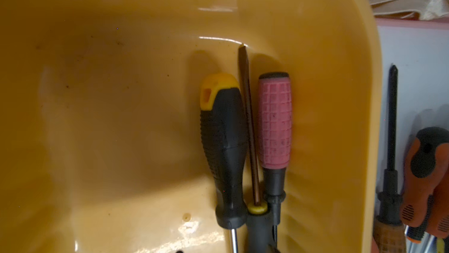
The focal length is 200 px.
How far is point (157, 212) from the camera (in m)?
0.13
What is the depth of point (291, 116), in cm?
12.1
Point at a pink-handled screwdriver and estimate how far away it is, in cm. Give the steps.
Location: (273, 149)
Edges: (273, 239), (275, 71)
Size in pixels = √((275 − 273)² + (239 − 71)²) = 168 px
Actual size ≈ 10.4 cm
Depth = focal length × actual size ÷ size in pixels = 200 × 10.4 ÷ 168 = 12.4 cm
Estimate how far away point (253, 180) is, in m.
0.14
